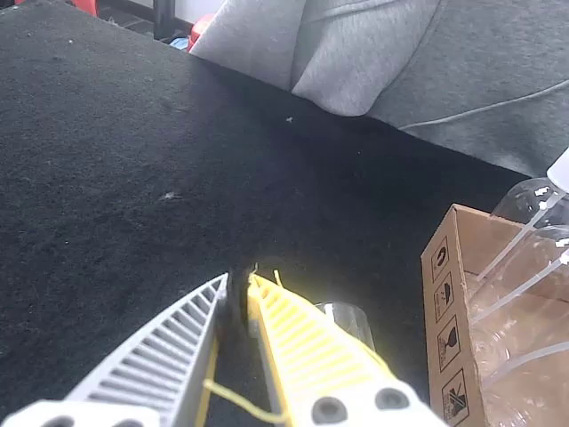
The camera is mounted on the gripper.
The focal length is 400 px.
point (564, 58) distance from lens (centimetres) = 33
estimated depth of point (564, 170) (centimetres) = 21
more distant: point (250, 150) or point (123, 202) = point (250, 150)
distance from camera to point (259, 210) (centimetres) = 31
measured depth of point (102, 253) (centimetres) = 25
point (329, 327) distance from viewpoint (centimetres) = 10
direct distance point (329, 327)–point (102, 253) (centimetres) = 19
